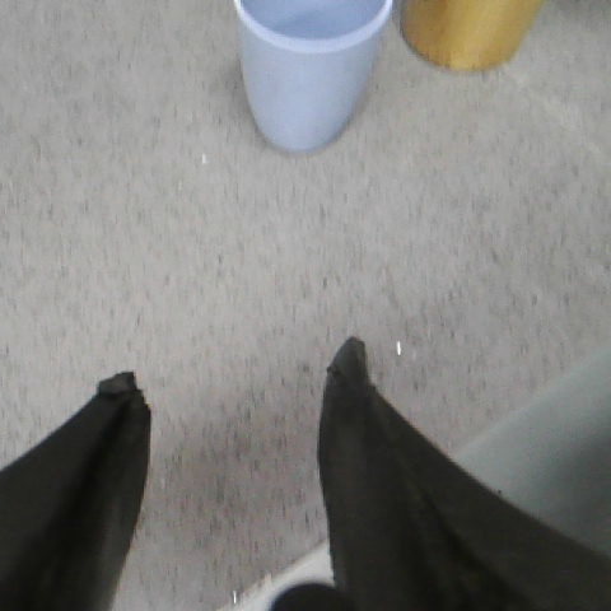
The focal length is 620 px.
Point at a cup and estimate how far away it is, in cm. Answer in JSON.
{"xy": [308, 51], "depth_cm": 29.3}
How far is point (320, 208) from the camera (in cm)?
37.5
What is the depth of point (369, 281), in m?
0.354
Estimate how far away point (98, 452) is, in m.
0.089
